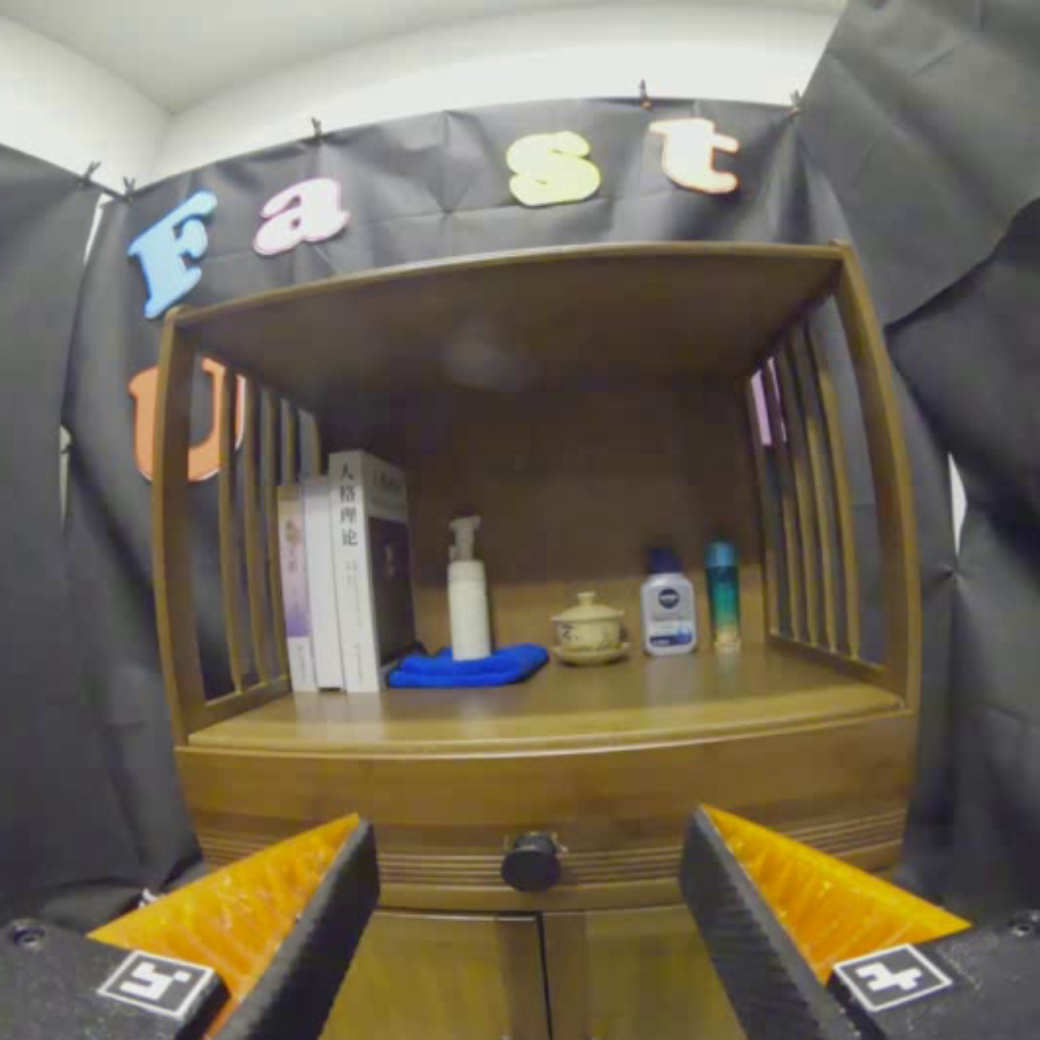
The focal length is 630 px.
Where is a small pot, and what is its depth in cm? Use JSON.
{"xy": [588, 639], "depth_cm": 67.7}
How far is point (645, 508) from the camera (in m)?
0.743
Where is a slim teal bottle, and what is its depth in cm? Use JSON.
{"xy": [719, 551], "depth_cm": 71.7}
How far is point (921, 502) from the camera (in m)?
0.971
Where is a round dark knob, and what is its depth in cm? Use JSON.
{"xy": [527, 864], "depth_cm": 37.7}
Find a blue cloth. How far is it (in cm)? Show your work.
Pixel: (510, 664)
Edges: (388, 677), (546, 661)
Span in the image = √((546 - 388)² + (677 - 661)²) = 159 px
True span ≈ 16.9 cm
Depth = focal length × true span / span in the image = 630 × 16.9 / 159 = 67.0 cm
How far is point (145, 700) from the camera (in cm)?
108.0
